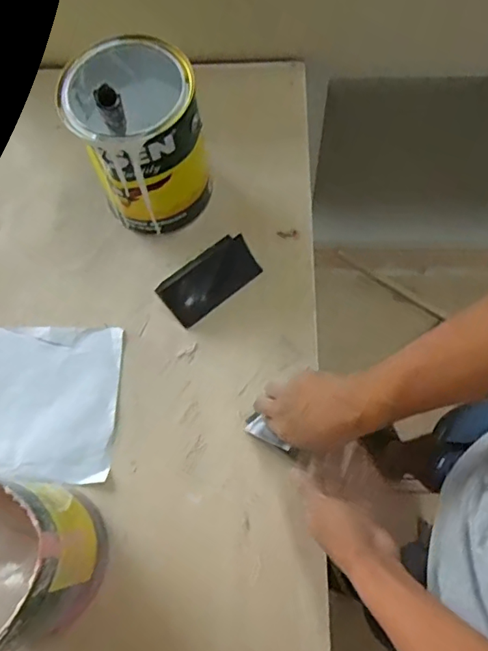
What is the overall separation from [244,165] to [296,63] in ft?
0.729

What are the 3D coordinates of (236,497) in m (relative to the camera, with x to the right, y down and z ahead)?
(-0.009, 0.216, 0.642)

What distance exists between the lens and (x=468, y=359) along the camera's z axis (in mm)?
384

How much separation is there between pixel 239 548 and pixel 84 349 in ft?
1.096

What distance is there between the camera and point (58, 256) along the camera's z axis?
76.9 cm

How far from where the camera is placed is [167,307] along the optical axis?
28.29 inches

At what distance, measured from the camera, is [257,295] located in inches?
28.69

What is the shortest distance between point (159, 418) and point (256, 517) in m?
0.176

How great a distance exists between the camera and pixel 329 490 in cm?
60.0

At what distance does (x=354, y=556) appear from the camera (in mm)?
497

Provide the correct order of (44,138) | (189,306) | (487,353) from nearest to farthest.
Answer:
(487,353) → (189,306) → (44,138)

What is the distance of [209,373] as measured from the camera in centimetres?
68.6

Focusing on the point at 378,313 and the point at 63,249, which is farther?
the point at 378,313

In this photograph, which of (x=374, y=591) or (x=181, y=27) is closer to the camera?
(x=374, y=591)

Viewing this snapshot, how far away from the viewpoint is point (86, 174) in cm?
83.4

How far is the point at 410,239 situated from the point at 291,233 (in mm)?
839

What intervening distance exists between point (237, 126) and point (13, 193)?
381 millimetres

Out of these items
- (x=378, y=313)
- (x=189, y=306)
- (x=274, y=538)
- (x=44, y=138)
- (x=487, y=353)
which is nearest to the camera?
(x=487, y=353)

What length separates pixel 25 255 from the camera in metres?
0.772

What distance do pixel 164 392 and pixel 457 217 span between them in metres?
1.063

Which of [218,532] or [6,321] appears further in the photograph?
[6,321]

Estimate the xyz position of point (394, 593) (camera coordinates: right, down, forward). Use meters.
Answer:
(0.133, 0.237, 0.449)

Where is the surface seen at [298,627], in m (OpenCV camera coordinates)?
(0.063, 0.350, 0.588)
